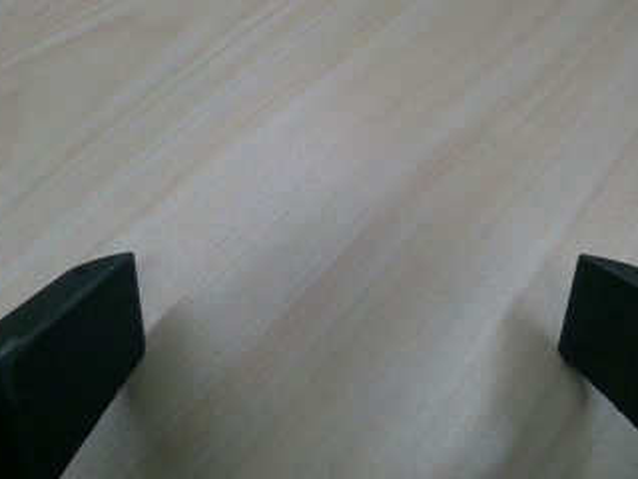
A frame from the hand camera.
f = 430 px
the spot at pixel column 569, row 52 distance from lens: 141 mm
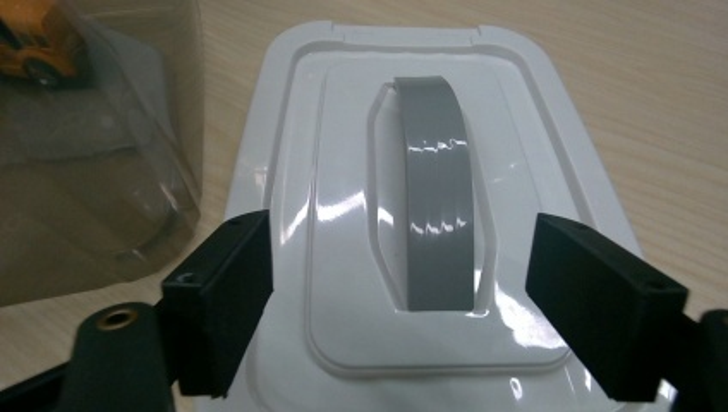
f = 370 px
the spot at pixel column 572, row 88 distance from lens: 224 mm
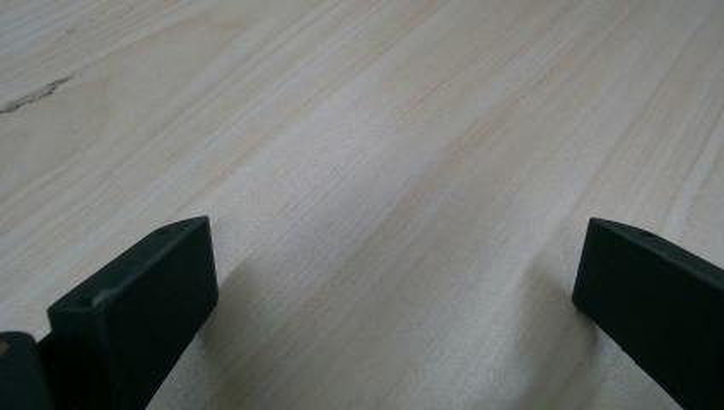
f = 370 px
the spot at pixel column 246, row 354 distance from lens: 92 mm
